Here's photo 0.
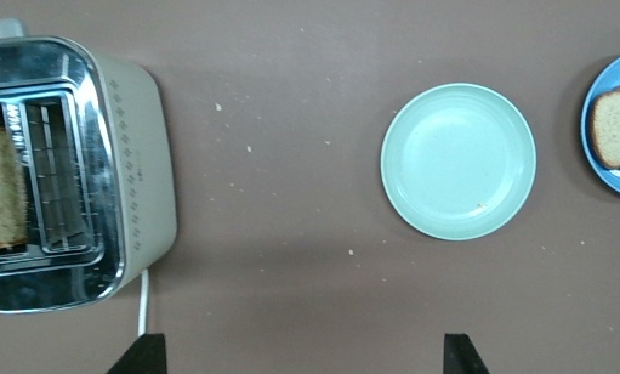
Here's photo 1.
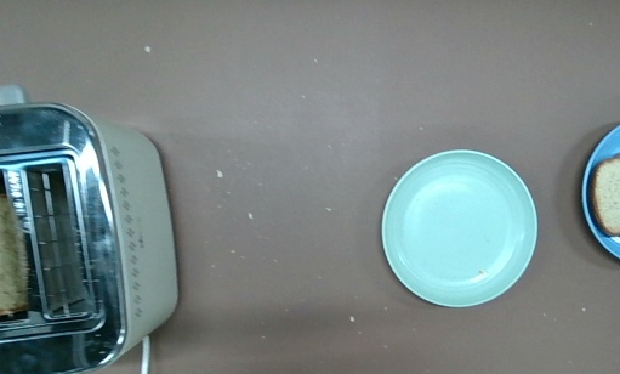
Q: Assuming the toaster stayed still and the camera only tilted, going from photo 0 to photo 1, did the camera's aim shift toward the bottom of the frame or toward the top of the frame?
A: Toward the top of the frame.
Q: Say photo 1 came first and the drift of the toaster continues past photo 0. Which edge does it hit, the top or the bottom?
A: The top.
